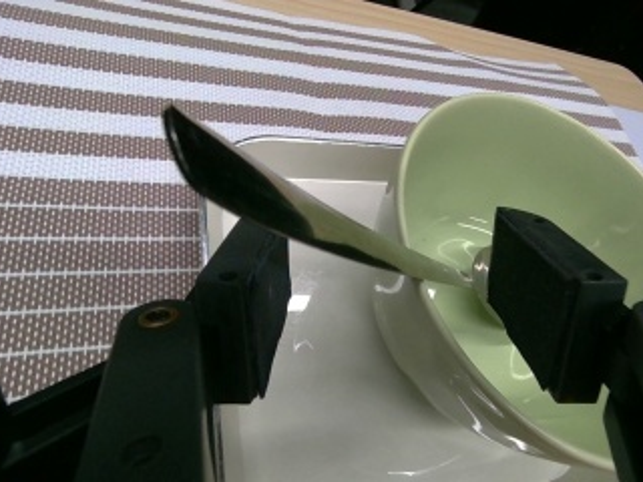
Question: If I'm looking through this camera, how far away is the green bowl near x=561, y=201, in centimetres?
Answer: About 17.0 cm

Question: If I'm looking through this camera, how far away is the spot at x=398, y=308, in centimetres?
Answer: About 11.4 cm

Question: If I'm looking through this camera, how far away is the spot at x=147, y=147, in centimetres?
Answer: About 17.9 cm

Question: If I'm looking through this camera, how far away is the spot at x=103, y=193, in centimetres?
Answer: About 16.5 cm

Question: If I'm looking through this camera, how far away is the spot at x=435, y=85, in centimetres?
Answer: About 25.2 cm

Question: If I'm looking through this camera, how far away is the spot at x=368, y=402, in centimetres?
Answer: About 14.8 cm

